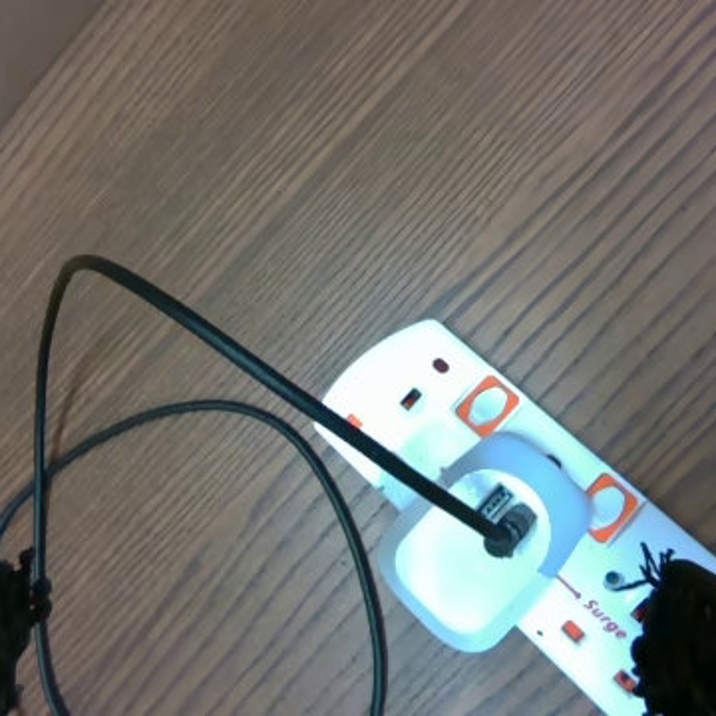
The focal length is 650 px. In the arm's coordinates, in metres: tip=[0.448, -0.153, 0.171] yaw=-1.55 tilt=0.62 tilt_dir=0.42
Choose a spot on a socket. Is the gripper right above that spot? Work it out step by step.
Socket: at (458, 406)
Where the gripper would land: (440, 511)
Error right in the image ≈ 0.003 m
Error up in the image ≈ 0.035 m
Image right, in the arm's axes = (cos(yaw), sin(yaw)) = (cos(-1.55), sin(-1.55)) = (0.021, -1.000)
Image up, in the arm's axes = (-sin(yaw), cos(yaw)) = (1.000, 0.021)
Move = error right * image right + error up * image up = 0.003 * (0.021, -1.000) + 0.035 * (1.000, 0.021) = (0.035, -0.002) m
Goal = tip + move = (0.448, -0.153) + (0.035, -0.002) = (0.483, -0.155) m
Distance to move = sqrt(0.035^2 + (-0.002)^2) = 0.035 m
Lined up (within 0.02 m)? 0.035 >= 0.02, so no
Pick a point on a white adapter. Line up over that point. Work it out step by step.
White adapter: at (460, 587)
Where the gripper would land: (440, 511)
Error right in the image ≈ 0.005 m
Error up in the image ≈ -0.024 m
Image right, in the arm's axes = (cos(yaw), sin(yaw)) = (cos(-1.55), sin(-1.55)) = (0.021, -1.000)
Image up, in the arm's axes = (-sin(yaw), cos(yaw)) = (1.000, 0.021)
Move = error right * image right + error up * image up = 0.005 * (0.021, -1.000) + (-0.024) * (1.000, 0.021) = (-0.024, -0.006) m
Goal = tip + move = (0.448, -0.153) + (-0.024, -0.006) = (0.424, -0.159) m
Distance to move = sqrt((-0.024)^2 + (-0.006)^2) = 0.025 m
Lined up before moving (within 0.02 m)? 0.025 >= 0.02, so no
